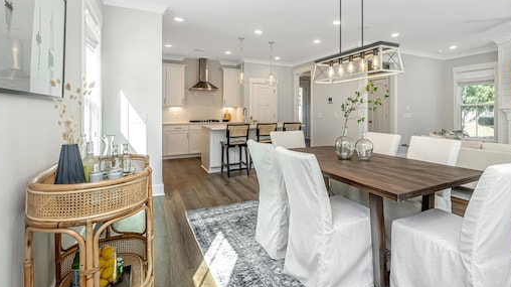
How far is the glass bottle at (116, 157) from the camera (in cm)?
167.0
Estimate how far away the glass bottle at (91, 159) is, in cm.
152.8
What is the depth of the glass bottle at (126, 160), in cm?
168.5
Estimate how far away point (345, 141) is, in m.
2.502
